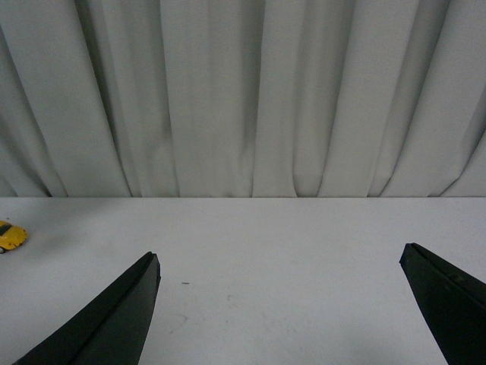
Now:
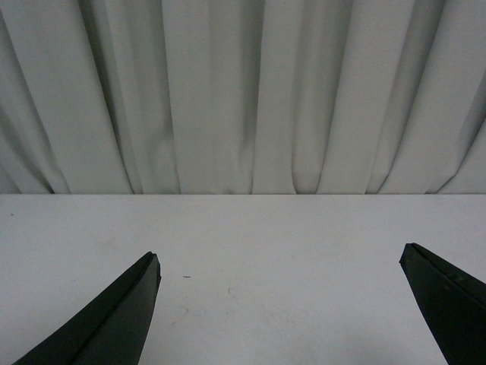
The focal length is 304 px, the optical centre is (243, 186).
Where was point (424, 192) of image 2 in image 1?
[427, 195]
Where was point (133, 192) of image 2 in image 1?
[131, 195]
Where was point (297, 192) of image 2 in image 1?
[298, 195]
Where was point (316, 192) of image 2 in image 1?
[317, 195]
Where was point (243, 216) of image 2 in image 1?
[243, 220]
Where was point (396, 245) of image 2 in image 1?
[399, 248]
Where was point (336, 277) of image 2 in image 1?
[338, 284]
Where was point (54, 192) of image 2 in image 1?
[51, 195]
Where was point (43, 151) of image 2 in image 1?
[40, 154]
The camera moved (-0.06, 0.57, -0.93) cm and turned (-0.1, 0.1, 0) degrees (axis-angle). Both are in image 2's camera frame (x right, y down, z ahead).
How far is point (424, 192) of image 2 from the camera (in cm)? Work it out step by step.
Match in image 1: (427, 195)
Lens distortion: small
Without the rotation = (427, 195) rotated by (0.1, -0.1, 0) degrees = (426, 194)
Disparity in x = 426 - 424 = 2 px, too small to triangulate
Depth by eye ≈ 61.0 cm
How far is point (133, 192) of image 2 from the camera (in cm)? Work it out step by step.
Match in image 1: (131, 195)
Lens distortion: small
Without the rotation = (131, 195) rotated by (0.1, -0.1, 0) degrees = (130, 194)
Disparity in x = 130 - 133 = -3 px, too small to triangulate
Depth by eye ≈ 62.4 cm
